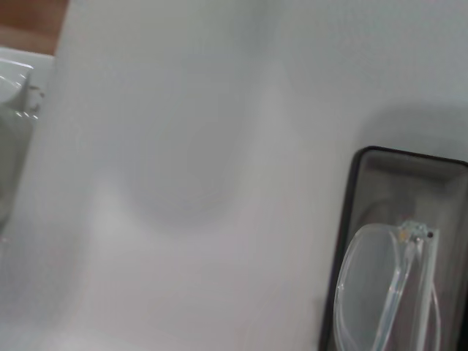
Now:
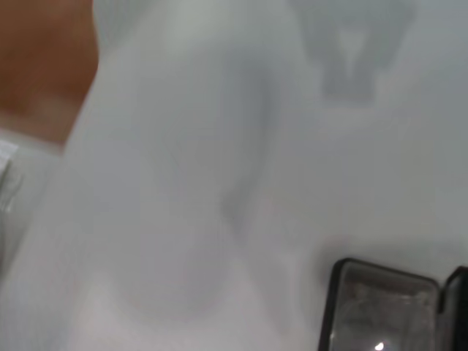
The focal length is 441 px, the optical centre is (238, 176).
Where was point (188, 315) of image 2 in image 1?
[207, 217]
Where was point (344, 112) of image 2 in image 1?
out of view
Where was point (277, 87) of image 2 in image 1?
out of view
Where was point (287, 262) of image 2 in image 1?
[309, 158]
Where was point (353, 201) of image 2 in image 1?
[385, 84]
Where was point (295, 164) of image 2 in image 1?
[317, 45]
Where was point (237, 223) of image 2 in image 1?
[252, 120]
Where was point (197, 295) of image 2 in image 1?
[215, 197]
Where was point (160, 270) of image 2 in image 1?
[175, 174]
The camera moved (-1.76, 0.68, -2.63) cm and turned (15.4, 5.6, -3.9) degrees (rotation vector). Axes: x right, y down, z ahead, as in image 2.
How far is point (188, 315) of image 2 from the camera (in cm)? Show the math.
Same point in image 1: (207, 217)
Lens distortion: small
With the camera's turn undone = (207, 217) rotated by (-15.4, -5.6, 3.9) degrees = (152, 340)
Parallax in x = 152 - 188 = -36 px
Pixels from centre = 152 - 238 = -86 px
Depth = (focal length × move right - pixels from centre × move ahead) / parallax = (441 × (-1.76) - (-86) × (-2.63)) / (-36) = (-776.16 - 226.18) / (-36) = -1002.34 / (-36) = 27.8 cm
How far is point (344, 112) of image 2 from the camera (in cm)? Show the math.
Same point in image 1: out of view, so can't triangulate
Depth by eye ≈ 33.8 cm
